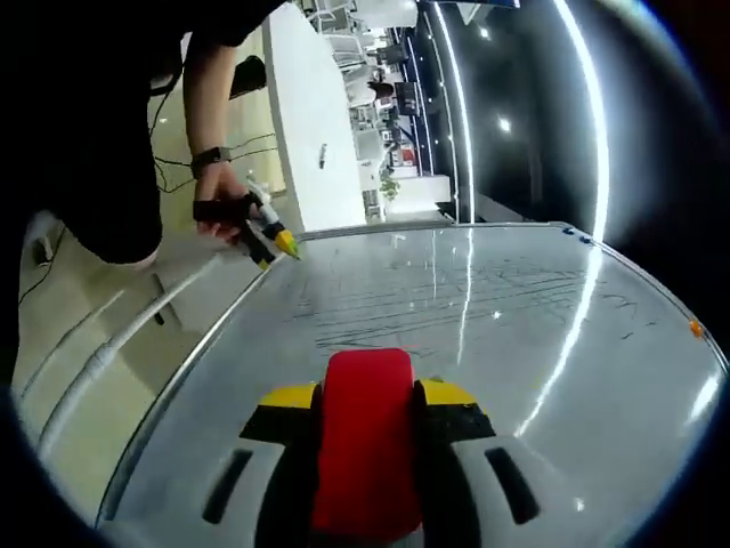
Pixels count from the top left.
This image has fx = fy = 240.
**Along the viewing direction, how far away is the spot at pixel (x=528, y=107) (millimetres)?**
1786 mm.

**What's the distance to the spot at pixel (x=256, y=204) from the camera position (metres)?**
0.321 m.

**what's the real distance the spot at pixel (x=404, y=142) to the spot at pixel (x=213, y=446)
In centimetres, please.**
683.9 cm.

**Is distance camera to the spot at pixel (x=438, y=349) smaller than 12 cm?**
No.

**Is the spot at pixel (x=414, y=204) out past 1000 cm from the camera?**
No.

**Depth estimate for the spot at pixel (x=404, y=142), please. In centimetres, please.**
569.9 cm.

